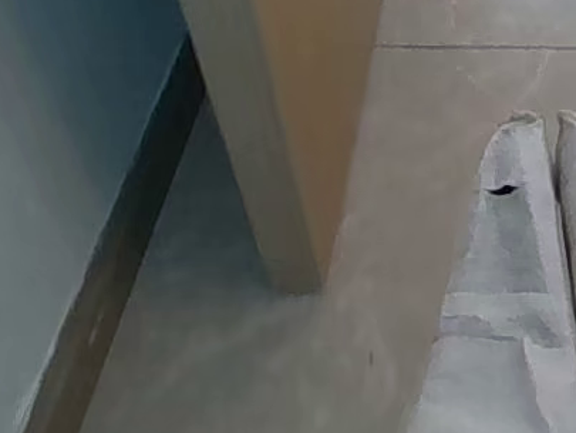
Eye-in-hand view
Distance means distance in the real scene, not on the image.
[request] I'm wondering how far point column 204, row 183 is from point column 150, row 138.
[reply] Estimated: 7.7 cm.
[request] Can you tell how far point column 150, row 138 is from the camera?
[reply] About 105.2 cm.
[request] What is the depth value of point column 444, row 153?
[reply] I'd say 105.4 cm.
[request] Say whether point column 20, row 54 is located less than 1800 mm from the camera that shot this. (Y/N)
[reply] Y
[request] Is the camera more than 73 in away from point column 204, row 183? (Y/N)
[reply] N
